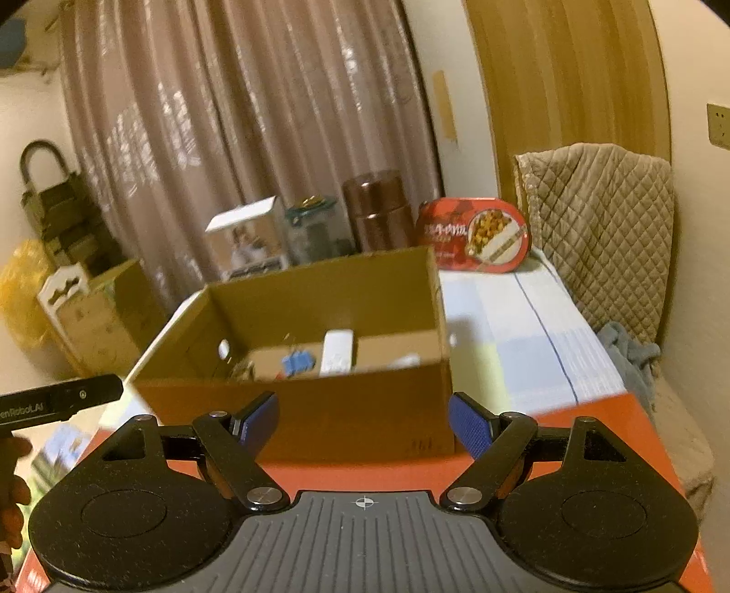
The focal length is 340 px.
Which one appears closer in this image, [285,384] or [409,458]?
[285,384]

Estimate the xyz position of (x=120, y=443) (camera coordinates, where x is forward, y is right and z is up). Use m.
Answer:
(0.066, -0.062, -0.032)

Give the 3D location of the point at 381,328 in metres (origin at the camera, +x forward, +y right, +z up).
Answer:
(0.484, 0.024, -0.018)

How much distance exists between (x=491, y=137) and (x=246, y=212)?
49.6cm

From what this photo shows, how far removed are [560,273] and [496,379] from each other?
0.369 meters

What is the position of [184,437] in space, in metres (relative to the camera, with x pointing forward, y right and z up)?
(0.079, -0.049, -0.033)

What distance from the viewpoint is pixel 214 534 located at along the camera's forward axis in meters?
0.044

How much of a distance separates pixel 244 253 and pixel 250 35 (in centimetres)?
122.1

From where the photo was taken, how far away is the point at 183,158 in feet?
4.426

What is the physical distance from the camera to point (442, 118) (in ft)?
2.975

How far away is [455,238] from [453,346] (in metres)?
0.227

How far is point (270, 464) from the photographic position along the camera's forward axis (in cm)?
34.6

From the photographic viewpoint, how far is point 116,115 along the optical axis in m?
1.182

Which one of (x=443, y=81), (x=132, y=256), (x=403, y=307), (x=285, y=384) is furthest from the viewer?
(x=132, y=256)

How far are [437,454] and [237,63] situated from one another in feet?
5.248

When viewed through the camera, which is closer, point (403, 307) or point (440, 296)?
point (440, 296)

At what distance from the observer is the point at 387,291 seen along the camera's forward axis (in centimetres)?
44.9

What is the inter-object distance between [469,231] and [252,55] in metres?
1.294

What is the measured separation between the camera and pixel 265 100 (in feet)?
3.979

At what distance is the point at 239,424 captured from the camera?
0.091 meters

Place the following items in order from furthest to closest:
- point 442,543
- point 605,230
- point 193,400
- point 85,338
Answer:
1. point 85,338
2. point 605,230
3. point 193,400
4. point 442,543

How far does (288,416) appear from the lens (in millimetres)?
288

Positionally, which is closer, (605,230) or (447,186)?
(605,230)
